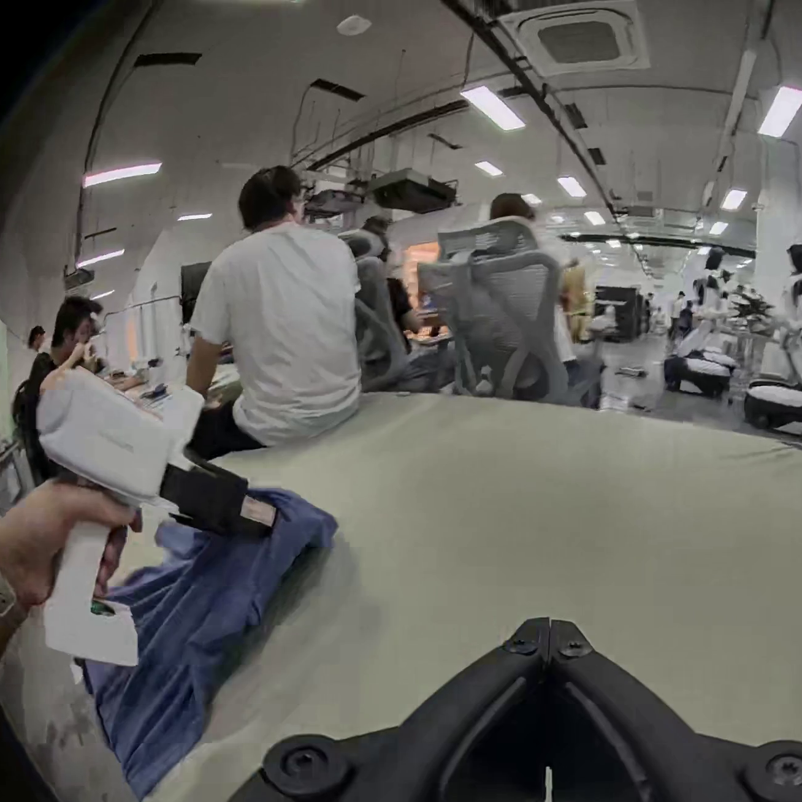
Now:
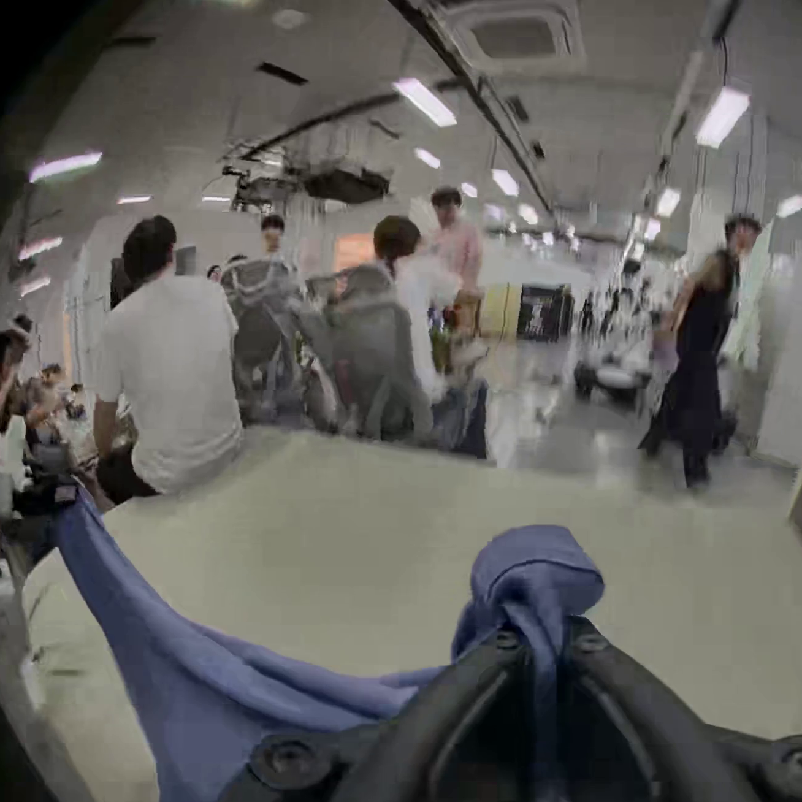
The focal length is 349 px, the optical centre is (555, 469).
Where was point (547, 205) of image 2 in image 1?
[612, 209]
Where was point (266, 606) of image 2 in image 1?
[443, 531]
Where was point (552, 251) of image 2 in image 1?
[617, 256]
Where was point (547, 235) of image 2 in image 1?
[612, 240]
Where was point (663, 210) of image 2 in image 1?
[728, 205]
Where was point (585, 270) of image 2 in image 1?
[650, 274]
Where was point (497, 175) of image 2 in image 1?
[563, 180]
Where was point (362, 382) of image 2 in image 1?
[492, 348]
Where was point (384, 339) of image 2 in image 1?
[526, 298]
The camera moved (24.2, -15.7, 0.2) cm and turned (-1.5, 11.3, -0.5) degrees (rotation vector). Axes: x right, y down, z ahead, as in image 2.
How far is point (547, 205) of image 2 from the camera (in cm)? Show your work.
Same point in image 1: (612, 209)
Lens distortion: too large to triangulate
Depth ≈ 605.6 cm
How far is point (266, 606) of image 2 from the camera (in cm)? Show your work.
Same point in image 1: (443, 531)
Lens distortion: too large to triangulate
Depth ≈ 42.2 cm
